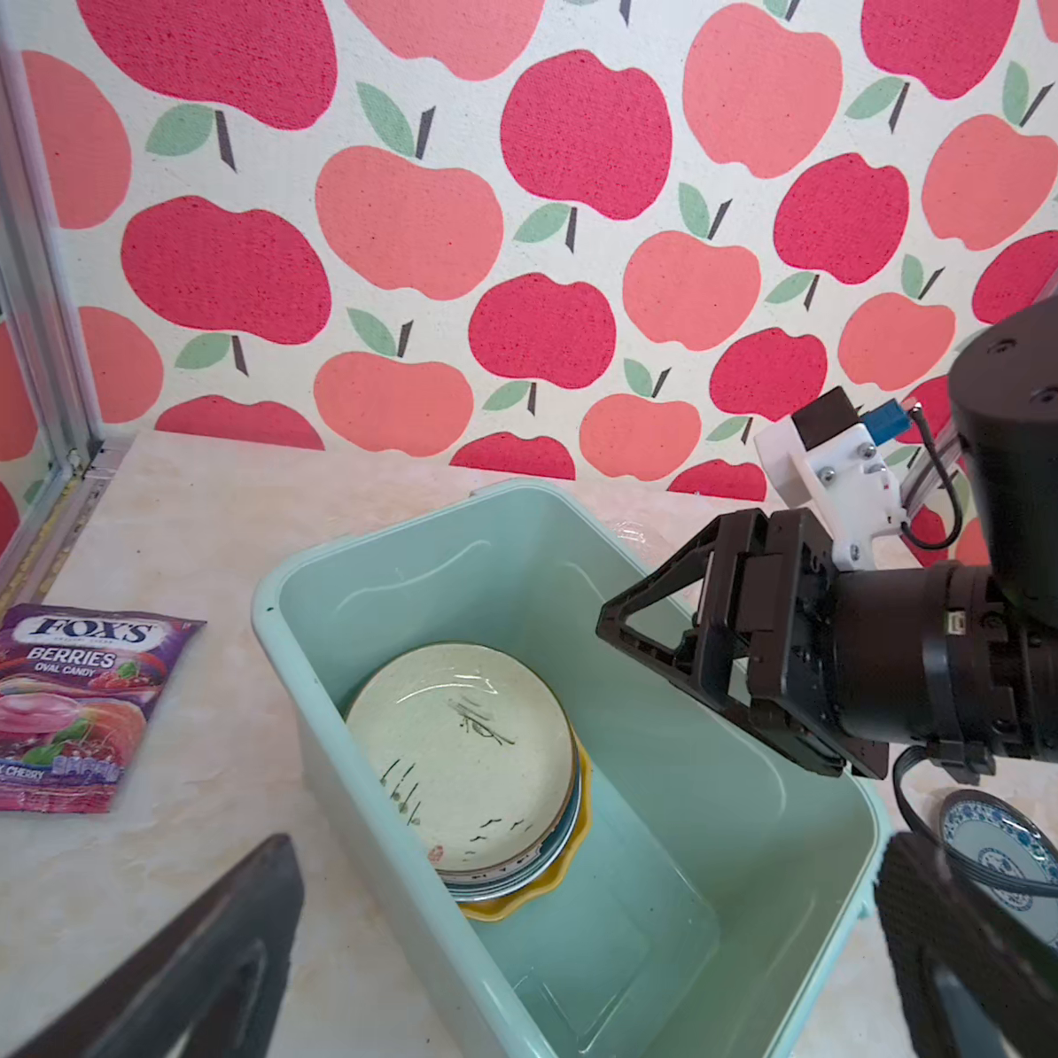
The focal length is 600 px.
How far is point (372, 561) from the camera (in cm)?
41.4
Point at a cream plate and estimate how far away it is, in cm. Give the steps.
Location: (460, 728)
Edge pixels: (415, 650), (533, 852)
Size in the image = √((533 − 415)² + (852 − 650)²) = 234 px
Real size ≈ 17.4 cm
Distance from the camera = focal length × real size / size in the image = 600 × 17.4 / 234 = 44.6 cm
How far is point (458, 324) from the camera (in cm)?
70.8
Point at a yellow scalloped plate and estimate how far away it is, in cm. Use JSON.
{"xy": [501, 902], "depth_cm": 41.9}
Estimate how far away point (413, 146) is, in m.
0.589
